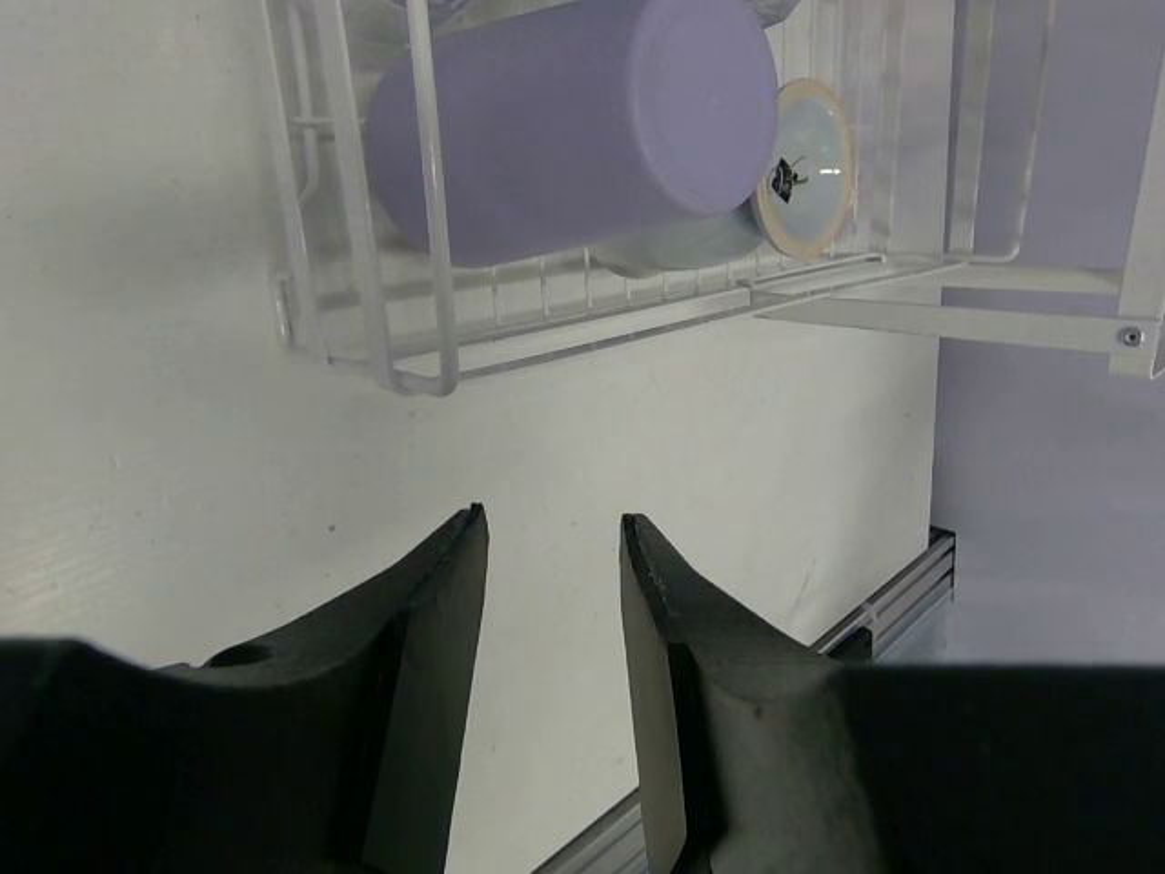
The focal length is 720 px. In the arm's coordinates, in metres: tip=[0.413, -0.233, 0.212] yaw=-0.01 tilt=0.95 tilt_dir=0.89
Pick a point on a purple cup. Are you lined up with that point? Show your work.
Purple cup: at (565, 128)
Where the gripper would land if it went straight down: (258, 412)
Gap right in the picture ≈ 0.038 m
Gap up in the picture ≈ 0.092 m
Picture right, in the arm's axes = (cos(yaw), sin(yaw)) = (cos(-0.01), sin(-0.01)) = (1.000, -0.010)
Picture up, in the arm's axes = (-sin(yaw), cos(yaw)) = (0.010, 1.000)
Move = gap right × picture right + gap up × picture up = 0.038 × (1.000, -0.010) + 0.092 × (0.010, 1.000) = (0.039, 0.092) m
Goal = tip + move = (0.413, -0.233) + (0.039, 0.092) = (0.452, -0.141) m
Length of the move = √(0.039² + 0.092²) = 0.100 m
Lined up (within 0.02 m)? 0.100 ≥ 0.02, so no
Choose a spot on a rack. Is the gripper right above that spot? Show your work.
Rack: at (419, 355)
Where the gripper would land if it went straight down: (258, 412)
Gap right in the picture ≈ 0.073 m
Gap up in the picture ≈ 0.022 m
Picture right, in the arm's axes = (cos(yaw), sin(yaw)) = (cos(-0.01), sin(-0.01)) = (1.000, -0.010)
Picture up, in the arm's axes = (-sin(yaw), cos(yaw)) = (0.010, 1.000)
Move = gap right × picture right + gap up × picture up = 0.073 × (1.000, -0.010) + 0.022 × (0.010, 1.000) = (0.073, 0.021) m
Goal = tip + move = (0.413, -0.233) + (0.073, 0.021) = (0.486, -0.212) m
Length of the move = √(0.073² + 0.021²) = 0.076 m
Lined up (within 0.02 m)? 0.076 ≥ 0.02, so no
